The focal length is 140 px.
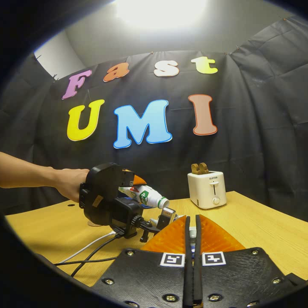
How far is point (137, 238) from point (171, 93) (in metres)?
0.911

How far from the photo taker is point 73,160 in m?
0.848

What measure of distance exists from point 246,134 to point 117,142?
0.773 m

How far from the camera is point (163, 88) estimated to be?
852 millimetres

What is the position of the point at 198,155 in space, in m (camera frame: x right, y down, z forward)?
(0.254, 0.009, 0.754)

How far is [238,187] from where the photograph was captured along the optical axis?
0.644 meters

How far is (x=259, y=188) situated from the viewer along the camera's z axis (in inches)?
20.85

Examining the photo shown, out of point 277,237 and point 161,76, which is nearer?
point 277,237

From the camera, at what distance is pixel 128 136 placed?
816 mm

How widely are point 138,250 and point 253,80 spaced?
3.370ft

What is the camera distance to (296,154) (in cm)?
33.8

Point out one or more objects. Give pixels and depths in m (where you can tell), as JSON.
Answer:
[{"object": "teapot lid", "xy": [192, 233]}, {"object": "cream toaster", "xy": [207, 189], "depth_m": 0.479}, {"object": "bottle", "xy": [145, 196]}, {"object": "table", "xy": [277, 231], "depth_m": 0.166}]

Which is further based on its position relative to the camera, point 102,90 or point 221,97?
point 102,90

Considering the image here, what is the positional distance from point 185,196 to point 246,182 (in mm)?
367

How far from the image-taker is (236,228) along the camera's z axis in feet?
0.875

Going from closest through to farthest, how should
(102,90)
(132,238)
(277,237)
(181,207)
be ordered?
(277,237) < (132,238) < (181,207) < (102,90)

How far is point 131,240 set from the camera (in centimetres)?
32.0

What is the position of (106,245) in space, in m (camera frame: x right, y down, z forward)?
(-0.161, 0.287, 0.289)
